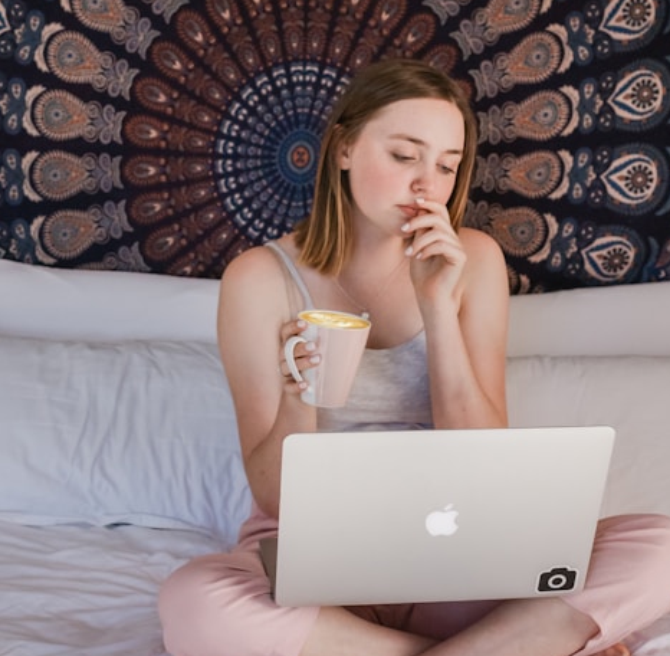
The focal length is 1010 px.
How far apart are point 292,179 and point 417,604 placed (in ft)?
3.77

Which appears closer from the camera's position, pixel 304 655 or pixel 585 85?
pixel 304 655

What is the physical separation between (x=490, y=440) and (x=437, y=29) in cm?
139

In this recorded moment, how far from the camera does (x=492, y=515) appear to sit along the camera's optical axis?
1.14 metres

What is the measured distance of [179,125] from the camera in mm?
2232

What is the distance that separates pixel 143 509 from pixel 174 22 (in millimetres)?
1061

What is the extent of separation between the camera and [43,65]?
7.15 feet

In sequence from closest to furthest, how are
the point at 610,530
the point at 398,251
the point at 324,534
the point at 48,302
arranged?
1. the point at 324,534
2. the point at 610,530
3. the point at 398,251
4. the point at 48,302

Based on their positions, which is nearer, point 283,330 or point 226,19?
point 283,330

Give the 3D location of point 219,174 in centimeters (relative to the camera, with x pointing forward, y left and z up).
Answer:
(226, 26, 34)

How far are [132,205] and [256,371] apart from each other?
0.84 meters

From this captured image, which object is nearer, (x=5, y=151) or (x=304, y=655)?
(x=304, y=655)

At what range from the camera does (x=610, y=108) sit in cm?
227

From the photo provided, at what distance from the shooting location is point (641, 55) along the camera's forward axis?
88.6 inches

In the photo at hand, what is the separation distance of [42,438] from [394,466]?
0.96 m

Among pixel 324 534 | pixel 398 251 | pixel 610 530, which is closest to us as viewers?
pixel 324 534

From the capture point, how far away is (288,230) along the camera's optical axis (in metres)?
2.27

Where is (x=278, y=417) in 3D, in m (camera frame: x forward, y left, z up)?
(1.44, 0.08, -0.13)

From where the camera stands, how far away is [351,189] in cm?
168

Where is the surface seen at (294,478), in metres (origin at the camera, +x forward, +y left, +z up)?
(1.08, 0.04, -0.16)

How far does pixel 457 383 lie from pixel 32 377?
0.84 meters

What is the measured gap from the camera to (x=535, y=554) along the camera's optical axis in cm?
119

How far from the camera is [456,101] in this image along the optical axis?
1.64 meters
